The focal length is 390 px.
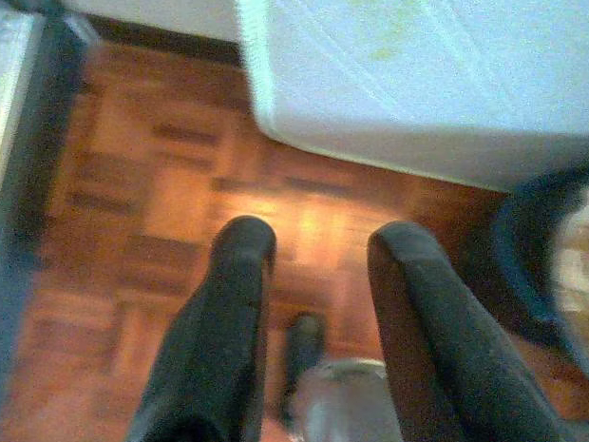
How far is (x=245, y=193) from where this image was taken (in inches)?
26.77

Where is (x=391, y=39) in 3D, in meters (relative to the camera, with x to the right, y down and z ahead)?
(0.083, -0.155, 0.328)

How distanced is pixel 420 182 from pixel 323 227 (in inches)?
7.61

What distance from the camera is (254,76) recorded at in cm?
44.3

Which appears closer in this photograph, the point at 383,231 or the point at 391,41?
the point at 383,231

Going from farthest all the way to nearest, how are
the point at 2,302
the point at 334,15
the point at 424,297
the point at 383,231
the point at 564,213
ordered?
the point at 2,302
the point at 564,213
the point at 334,15
the point at 383,231
the point at 424,297

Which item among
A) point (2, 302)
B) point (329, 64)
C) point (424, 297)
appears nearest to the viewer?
point (424, 297)

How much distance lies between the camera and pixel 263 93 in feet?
1.609

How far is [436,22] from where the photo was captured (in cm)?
29.7

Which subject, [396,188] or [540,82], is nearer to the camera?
[540,82]

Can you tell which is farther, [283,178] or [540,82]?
[283,178]

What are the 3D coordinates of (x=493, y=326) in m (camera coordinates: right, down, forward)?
(0.033, 0.018, 0.065)

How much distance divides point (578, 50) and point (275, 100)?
12.70 inches

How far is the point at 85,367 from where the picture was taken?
650 mm

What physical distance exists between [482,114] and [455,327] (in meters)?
0.444

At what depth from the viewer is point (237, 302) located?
66 mm

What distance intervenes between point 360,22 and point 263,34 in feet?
0.313

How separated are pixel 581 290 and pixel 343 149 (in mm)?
389

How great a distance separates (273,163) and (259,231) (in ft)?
1.976

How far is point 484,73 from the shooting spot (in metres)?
0.358

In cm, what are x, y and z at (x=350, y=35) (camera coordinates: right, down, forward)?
(4.8, -16.0, 33.2)

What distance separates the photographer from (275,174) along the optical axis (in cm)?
68.4

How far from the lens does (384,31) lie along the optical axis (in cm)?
31.9
